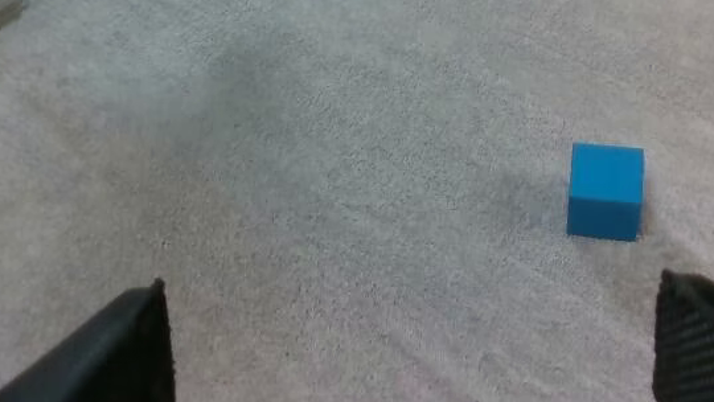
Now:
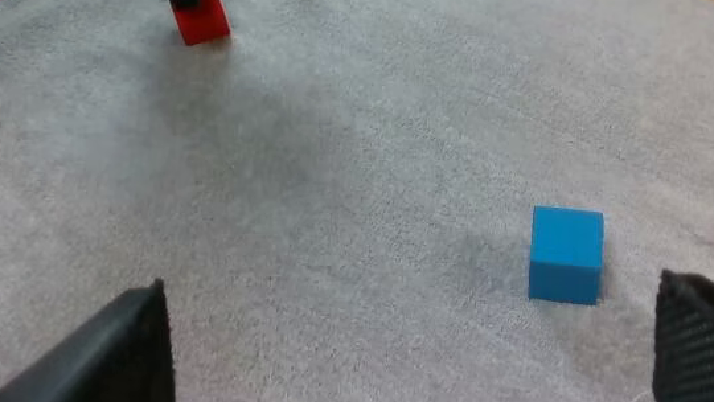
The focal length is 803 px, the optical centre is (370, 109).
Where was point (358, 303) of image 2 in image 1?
[397, 240]
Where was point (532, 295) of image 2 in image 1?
[570, 232]
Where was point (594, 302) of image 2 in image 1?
[633, 238]
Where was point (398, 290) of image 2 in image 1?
[436, 227]
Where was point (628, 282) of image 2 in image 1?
[669, 218]
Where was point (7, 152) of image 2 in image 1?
[49, 98]
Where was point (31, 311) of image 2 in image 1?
[78, 249]
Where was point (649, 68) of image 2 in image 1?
[691, 6]
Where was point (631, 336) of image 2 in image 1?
[671, 271]
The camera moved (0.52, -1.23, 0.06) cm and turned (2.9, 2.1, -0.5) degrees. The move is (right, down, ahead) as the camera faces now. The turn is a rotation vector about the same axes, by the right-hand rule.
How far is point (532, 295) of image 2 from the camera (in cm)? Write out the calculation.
In image 1: (570, 232)
Lens distortion: small
Corrected for the turn = (570, 232) rotated by (-2.9, -2.1, 0.5) degrees = (539, 274)
Parallax in y = 274 - 295 = -21 px
Pixels from centre = 274 - 109 = 165 px
Depth = (focal length · move down - pixels from centre · move ahead) / parallax = (803 · (-1.23) - 165 · 0.06) / (-21) = (-987.69 - 9.9) / (-21) = -997.59 / (-21) = 47.5 cm
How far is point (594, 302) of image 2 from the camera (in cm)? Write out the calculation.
In image 1: (633, 238)
Lens distortion: small
Corrected for the turn = (633, 238) rotated by (-2.9, -2.1, 0.5) degrees = (602, 281)
Parallax in y = 281 - 302 = -21 px
Pixels from centre = 281 - 109 = 172 px
Depth = (focal length · move down - pixels from centre · move ahead) / parallax = (803 · (-1.23) - 172 · 0.06) / (-21) = (-987.69 - 10.32) / (-21) = -998.01 / (-21) = 47.5 cm
